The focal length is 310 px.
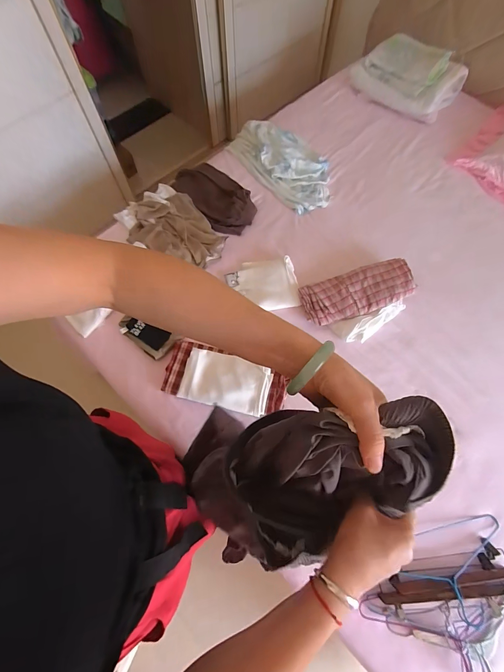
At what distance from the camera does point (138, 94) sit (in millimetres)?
2051

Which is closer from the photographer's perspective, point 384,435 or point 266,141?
point 384,435

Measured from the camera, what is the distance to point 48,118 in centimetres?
115.5

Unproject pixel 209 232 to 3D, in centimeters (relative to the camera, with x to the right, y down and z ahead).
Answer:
(-15.0, -35.6, 113.2)

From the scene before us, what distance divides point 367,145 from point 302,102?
36.2 centimetres

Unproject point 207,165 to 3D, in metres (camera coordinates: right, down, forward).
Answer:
(-0.172, -0.646, 1.260)

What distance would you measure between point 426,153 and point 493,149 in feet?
0.76

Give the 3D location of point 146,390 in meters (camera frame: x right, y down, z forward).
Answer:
(-0.309, 0.163, 0.891)

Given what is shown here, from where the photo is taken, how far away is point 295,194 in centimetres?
118.9

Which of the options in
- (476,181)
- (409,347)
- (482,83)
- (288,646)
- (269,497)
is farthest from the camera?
(482,83)

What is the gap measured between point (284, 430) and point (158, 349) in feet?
2.32

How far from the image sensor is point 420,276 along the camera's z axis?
1.06m

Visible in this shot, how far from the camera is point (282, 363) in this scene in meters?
0.30

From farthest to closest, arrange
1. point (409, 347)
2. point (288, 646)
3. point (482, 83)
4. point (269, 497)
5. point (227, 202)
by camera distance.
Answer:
point (482, 83) → point (227, 202) → point (409, 347) → point (269, 497) → point (288, 646)

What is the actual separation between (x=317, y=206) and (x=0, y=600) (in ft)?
4.15

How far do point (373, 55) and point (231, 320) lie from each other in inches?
67.41

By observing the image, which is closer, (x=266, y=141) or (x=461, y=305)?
(x=461, y=305)

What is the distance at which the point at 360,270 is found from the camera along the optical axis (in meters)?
1.02

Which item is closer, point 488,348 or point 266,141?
point 488,348

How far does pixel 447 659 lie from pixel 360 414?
82.9 cm

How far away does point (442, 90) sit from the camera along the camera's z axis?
1.31 m

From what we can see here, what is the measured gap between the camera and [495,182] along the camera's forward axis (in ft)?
4.06

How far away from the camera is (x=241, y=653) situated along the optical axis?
0.25 m
